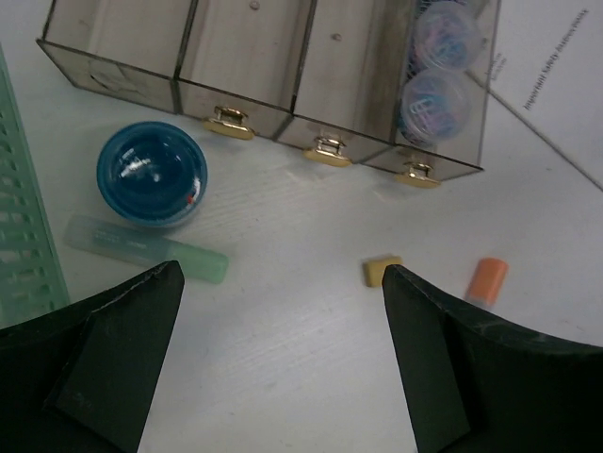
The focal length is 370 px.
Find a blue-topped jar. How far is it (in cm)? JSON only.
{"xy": [152, 172], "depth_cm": 21.9}
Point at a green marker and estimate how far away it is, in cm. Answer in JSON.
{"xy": [146, 247], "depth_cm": 27.1}
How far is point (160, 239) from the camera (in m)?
0.28
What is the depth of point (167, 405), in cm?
28.4
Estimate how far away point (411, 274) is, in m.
0.13
